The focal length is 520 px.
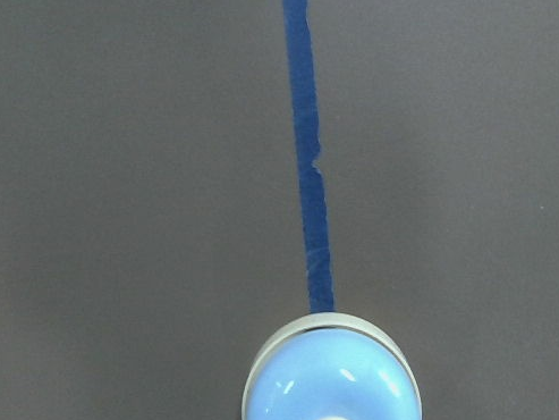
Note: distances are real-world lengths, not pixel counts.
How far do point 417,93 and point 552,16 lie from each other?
5.9 centimetres

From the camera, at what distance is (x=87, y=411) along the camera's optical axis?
21.1 centimetres

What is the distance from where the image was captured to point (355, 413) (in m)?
0.165

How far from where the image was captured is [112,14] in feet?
0.678

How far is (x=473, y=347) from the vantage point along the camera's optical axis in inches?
7.84

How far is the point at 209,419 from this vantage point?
207mm

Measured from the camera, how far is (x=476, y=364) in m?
0.199

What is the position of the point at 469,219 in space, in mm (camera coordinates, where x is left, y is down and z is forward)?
(-73, 4, 198)

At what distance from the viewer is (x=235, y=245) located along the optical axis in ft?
0.674

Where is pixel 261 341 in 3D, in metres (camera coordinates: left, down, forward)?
(0.007, 0.051, 0.205)

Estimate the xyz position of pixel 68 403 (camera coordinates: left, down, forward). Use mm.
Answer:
(82, 75, 211)

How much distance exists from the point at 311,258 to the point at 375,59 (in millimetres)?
81

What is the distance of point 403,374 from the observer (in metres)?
0.176

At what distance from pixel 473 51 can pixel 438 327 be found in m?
0.107

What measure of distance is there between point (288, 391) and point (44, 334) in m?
0.104

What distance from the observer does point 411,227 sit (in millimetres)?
200

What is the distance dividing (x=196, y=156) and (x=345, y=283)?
0.076 metres
